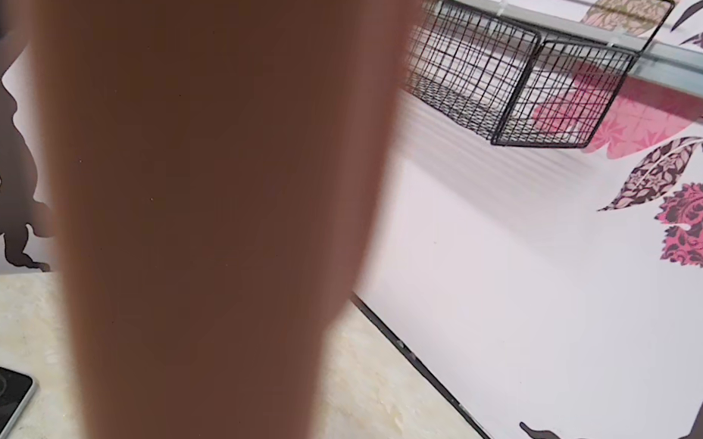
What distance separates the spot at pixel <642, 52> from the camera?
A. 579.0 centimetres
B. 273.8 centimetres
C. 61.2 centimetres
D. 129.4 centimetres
C

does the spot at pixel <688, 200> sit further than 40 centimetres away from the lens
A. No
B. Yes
B

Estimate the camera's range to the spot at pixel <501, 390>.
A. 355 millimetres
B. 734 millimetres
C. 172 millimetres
B

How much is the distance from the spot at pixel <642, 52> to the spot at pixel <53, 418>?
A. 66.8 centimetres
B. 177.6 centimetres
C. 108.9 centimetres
A

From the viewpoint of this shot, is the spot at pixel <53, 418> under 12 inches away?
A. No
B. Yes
A

